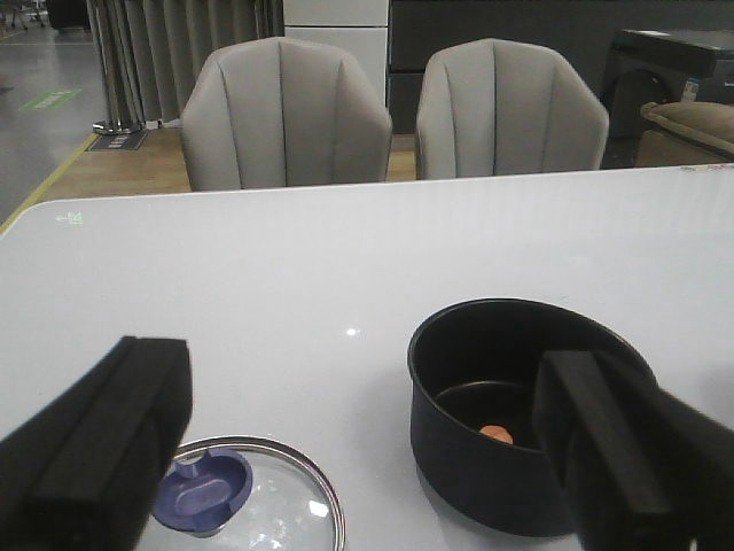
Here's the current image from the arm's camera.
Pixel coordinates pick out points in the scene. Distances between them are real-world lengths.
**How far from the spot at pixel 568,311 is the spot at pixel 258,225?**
About 48.2 cm

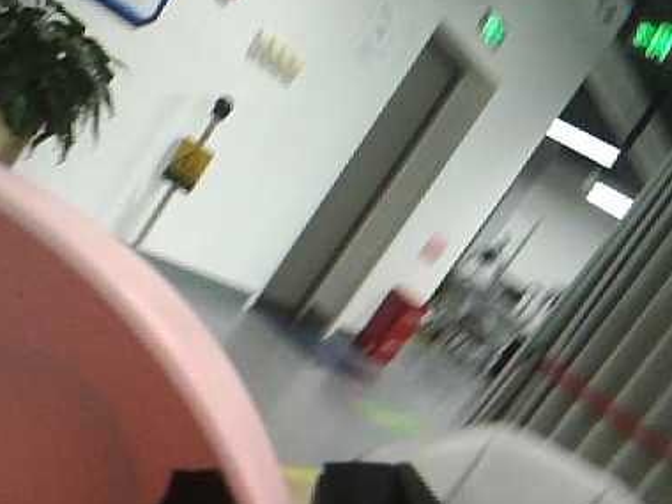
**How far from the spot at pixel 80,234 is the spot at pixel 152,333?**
About 1.7 cm

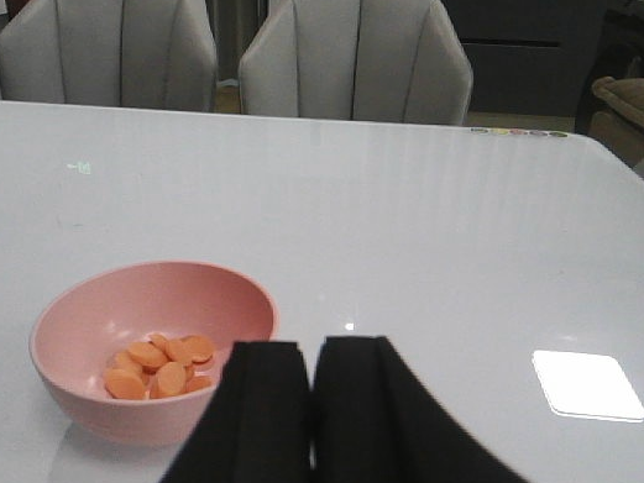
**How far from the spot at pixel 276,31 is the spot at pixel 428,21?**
About 31.7 cm

